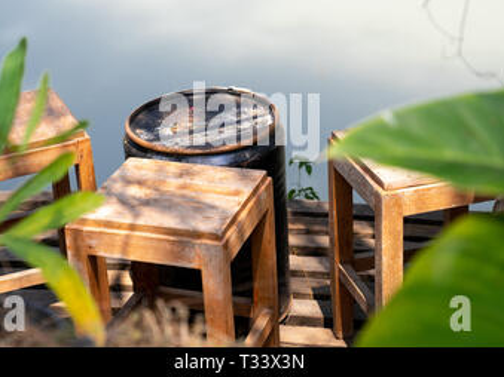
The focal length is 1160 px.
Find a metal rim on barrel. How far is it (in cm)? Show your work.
Position in the image: (199, 150)
Edges: (125, 132), (278, 116)
Span in the image = √((278 - 125)² + (132 - 116)²) = 154 px
True span ≈ 54.6 cm
Depth = focal length × true span / span in the image = 1160 × 54.6 / 154 = 411.3 cm
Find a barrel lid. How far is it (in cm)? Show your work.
Position in the image: (202, 122)
Edges: (125, 126), (277, 116)
Span in the image = √((277 - 125)² + (126 - 116)²) = 152 px
True span ≈ 55.9 cm
Depth = focal length × true span / span in the image = 1160 × 55.9 / 152 = 426.6 cm
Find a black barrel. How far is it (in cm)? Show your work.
Position in the image: (216, 144)
Edges: (186, 91), (284, 313)
Span in the image = √((284 - 186)² + (313 - 91)²) = 243 px
True span ≈ 88.5 cm
Depth = focal length × true span / span in the image = 1160 × 88.5 / 243 = 422.5 cm
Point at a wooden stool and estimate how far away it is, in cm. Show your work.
Position in the image: (186, 236)
Edges: (100, 207), (275, 269)
Span in the image = √((275 - 100)² + (269 - 207)²) = 186 px
True span ≈ 57.6 cm
Depth = focal length × true span / span in the image = 1160 × 57.6 / 186 = 359.2 cm
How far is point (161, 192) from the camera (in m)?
3.702
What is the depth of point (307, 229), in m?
4.976
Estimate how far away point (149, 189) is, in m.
3.720
